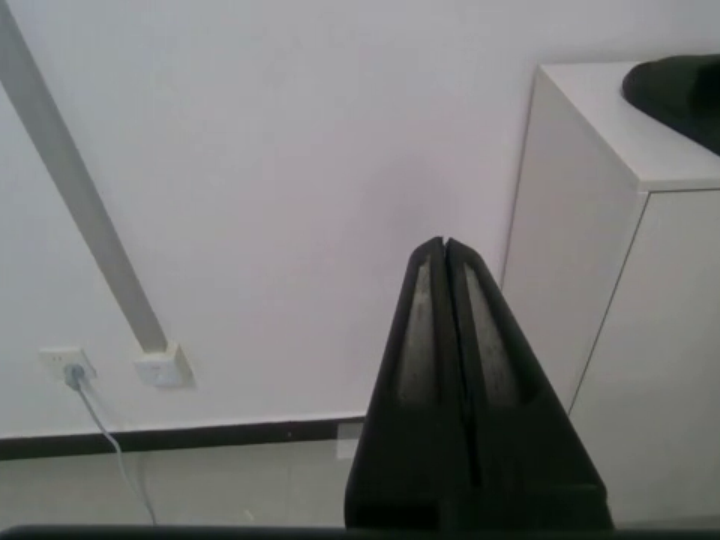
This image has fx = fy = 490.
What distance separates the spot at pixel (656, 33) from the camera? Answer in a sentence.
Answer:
That's 51.3 centimeters.
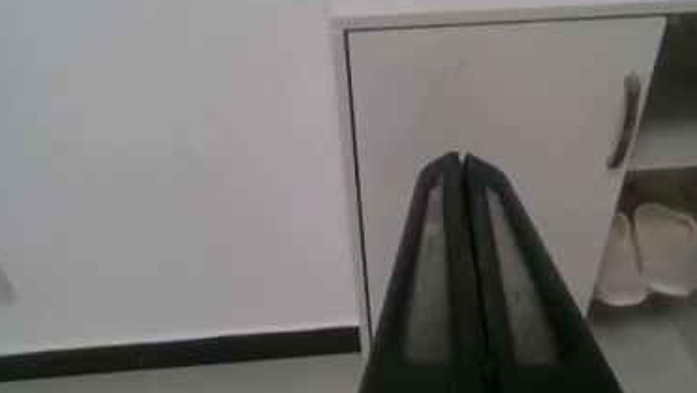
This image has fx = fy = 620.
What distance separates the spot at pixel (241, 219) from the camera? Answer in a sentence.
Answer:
That's 89.0 centimeters.
